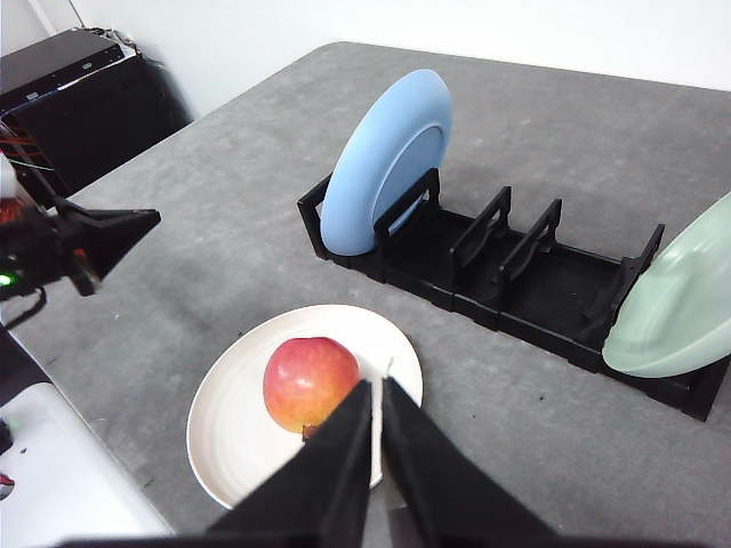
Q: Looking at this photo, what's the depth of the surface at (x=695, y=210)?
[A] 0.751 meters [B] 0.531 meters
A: [B]
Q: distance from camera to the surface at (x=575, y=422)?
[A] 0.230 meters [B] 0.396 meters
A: [B]
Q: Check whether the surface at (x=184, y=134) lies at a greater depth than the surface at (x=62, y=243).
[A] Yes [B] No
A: [A]
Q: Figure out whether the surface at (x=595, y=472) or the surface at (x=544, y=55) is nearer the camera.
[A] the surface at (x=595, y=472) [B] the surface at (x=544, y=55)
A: [A]
